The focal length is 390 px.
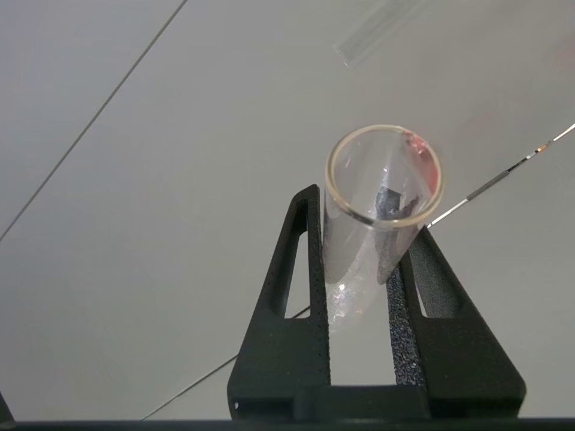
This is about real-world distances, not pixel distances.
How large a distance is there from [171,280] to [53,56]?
35.7cm

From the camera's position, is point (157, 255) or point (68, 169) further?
point (68, 169)

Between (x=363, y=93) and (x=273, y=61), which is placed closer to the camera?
(x=363, y=93)

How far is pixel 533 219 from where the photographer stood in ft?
1.153

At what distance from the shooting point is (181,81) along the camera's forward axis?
1.620ft

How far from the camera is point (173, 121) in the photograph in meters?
0.506

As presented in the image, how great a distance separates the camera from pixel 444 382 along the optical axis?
67mm

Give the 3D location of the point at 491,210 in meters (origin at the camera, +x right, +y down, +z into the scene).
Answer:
(0.202, -0.005, 0.367)

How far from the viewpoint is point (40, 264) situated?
0.646 m

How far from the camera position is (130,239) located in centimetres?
55.8

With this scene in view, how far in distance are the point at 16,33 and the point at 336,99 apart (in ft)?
1.630

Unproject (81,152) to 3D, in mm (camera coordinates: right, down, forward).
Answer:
(-295, -91, 576)

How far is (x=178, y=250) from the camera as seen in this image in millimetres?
528

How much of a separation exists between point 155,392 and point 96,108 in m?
0.413

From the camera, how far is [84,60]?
1.780 ft

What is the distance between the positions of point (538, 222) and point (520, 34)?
0.177 meters
